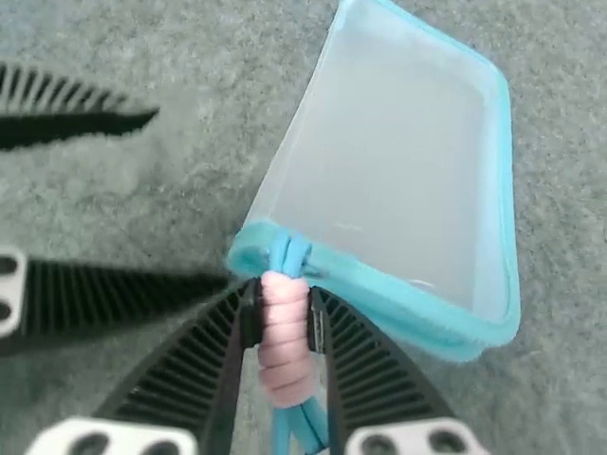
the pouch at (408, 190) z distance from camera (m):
0.274
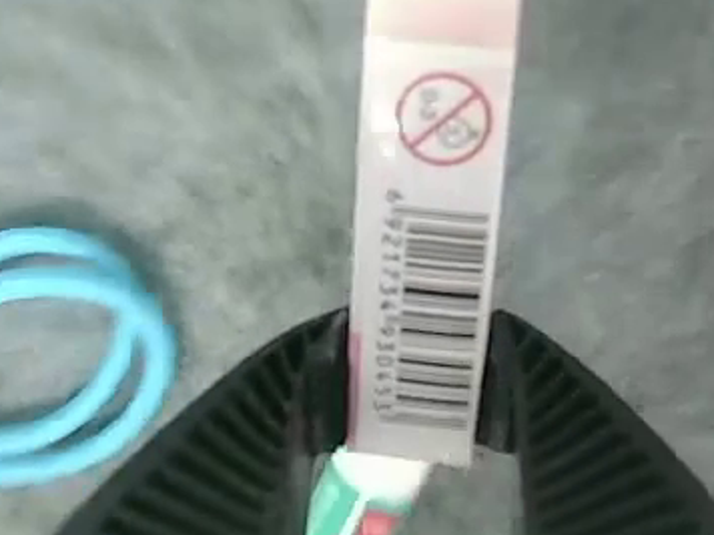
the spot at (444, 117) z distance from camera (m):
0.096
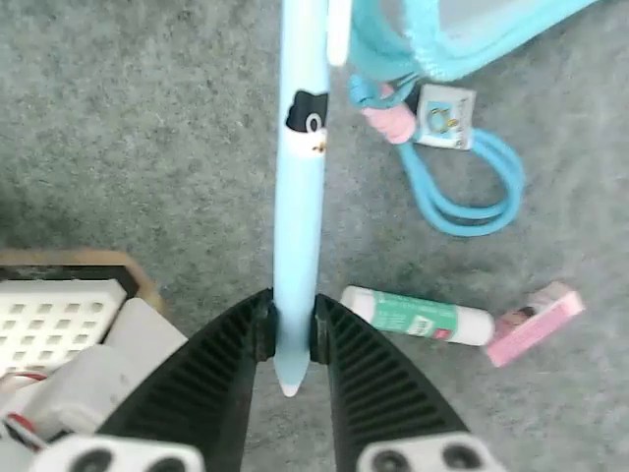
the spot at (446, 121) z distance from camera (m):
0.215
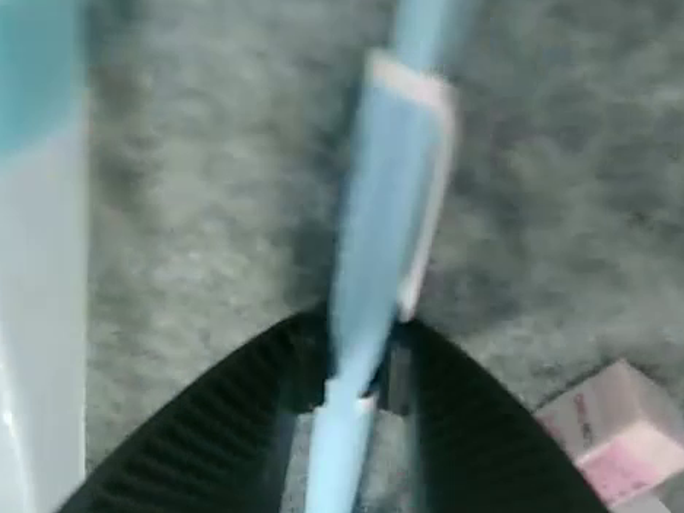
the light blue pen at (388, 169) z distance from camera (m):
0.099
